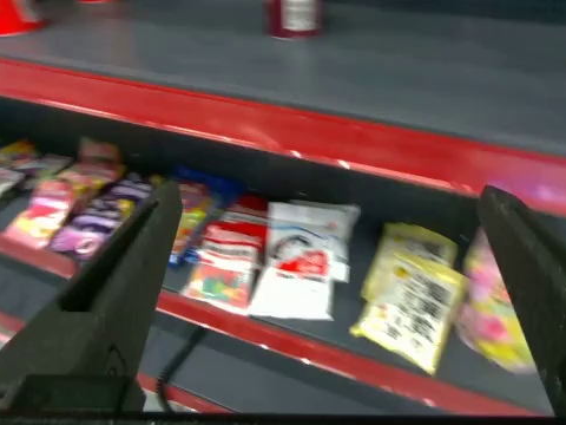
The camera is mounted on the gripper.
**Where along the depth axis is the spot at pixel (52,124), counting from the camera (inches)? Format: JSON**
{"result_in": 39.8}

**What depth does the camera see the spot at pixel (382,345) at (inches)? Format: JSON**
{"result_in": 23.8}

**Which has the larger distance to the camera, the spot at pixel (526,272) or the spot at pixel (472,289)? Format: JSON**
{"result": "spot at pixel (472,289)"}

